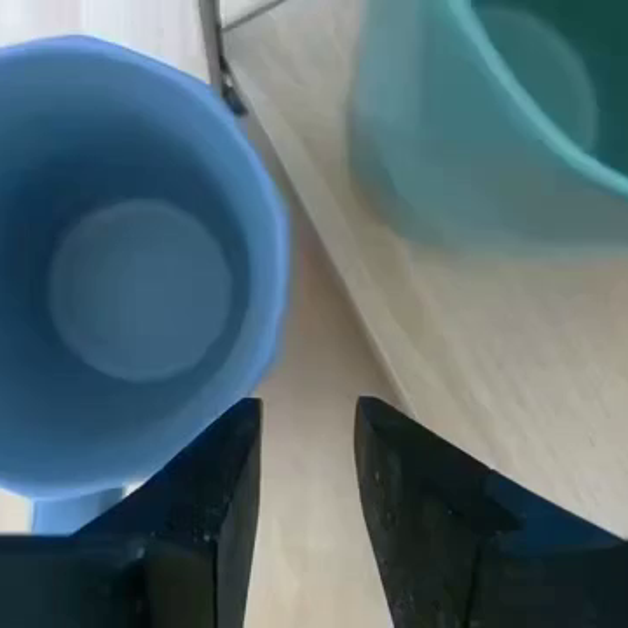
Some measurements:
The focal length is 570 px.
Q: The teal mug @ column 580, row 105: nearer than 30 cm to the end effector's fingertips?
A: Yes.
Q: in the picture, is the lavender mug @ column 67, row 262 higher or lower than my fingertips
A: Higher.
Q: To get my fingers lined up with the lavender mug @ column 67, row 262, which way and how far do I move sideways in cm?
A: Left 7.8 cm.
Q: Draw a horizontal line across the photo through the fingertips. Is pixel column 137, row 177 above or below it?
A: Above.
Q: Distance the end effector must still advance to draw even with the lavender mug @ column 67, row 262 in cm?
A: ~10.4 cm.
